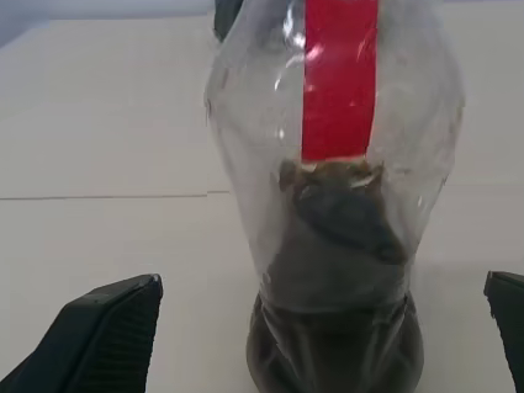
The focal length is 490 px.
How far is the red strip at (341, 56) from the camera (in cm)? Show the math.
True size ≈ 1.2 cm
Edge pixels: (305, 55), (376, 57)
Size in pixels = sqrt((376 - 305)^2 + (57 - 55)^2) = 71 px
Distance = focal length * true size / size in pixels = 490 * 1.2 / 71 = 8.3 cm
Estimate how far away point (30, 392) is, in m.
0.060
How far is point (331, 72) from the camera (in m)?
0.085
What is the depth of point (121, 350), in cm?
7.7
